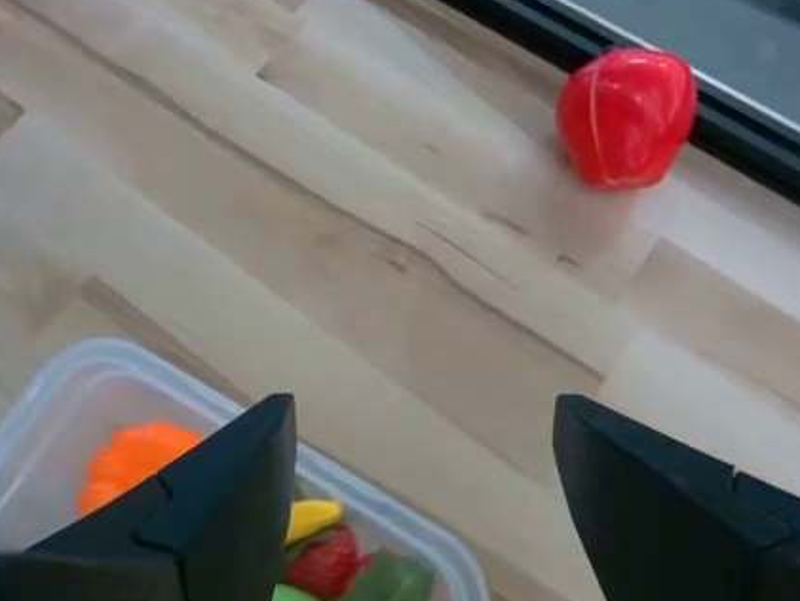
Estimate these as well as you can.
Looking at the picture, what's the actual width of the red toy apple? Answer in a sentence.
=> That'd be about 5.6 cm.
